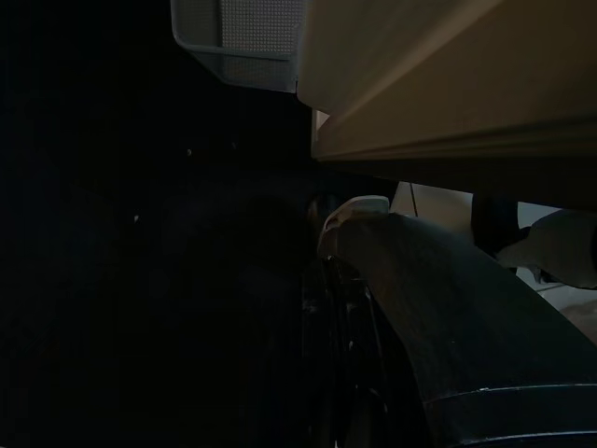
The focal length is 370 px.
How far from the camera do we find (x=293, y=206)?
25.27 inches

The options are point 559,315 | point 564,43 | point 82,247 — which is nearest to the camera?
point 564,43

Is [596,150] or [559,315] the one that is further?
[559,315]

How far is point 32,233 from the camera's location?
598 millimetres

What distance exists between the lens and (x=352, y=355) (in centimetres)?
7.4

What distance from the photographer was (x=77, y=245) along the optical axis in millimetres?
608

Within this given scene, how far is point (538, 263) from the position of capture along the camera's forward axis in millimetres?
455

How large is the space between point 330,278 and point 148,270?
0.58 metres

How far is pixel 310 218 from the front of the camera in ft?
2.08

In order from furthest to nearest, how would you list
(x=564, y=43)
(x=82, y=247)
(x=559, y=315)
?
(x=82, y=247), (x=559, y=315), (x=564, y=43)

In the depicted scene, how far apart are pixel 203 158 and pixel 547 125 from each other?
594mm

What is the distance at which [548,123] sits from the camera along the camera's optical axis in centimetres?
7.2

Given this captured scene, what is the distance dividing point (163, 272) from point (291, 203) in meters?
0.24

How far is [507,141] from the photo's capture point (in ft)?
0.27

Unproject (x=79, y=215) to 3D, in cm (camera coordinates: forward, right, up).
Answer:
(60.1, -35.7, 1.7)

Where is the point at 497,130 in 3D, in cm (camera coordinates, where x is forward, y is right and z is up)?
(8.3, 4.4, 2.1)

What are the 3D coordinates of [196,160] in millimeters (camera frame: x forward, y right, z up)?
(621, -172, 109)

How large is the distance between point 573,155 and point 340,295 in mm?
57

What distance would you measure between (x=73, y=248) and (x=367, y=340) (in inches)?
25.85

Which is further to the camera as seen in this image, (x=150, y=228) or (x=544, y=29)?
(x=150, y=228)

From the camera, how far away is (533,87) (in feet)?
0.24
